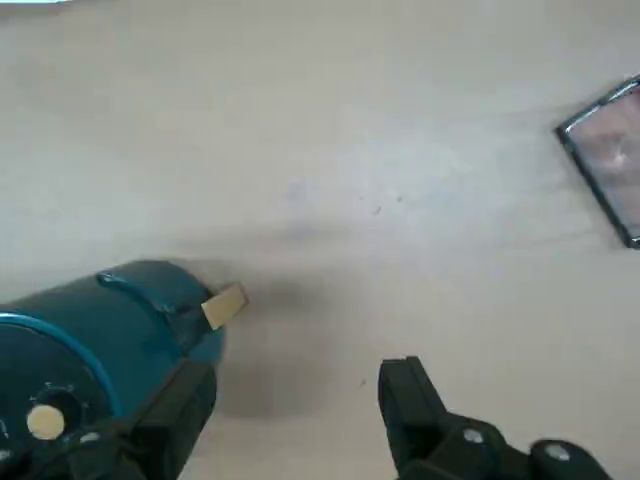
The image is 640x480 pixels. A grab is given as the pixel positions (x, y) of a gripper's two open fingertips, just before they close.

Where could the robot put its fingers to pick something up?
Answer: [[206, 287], [229, 333]]

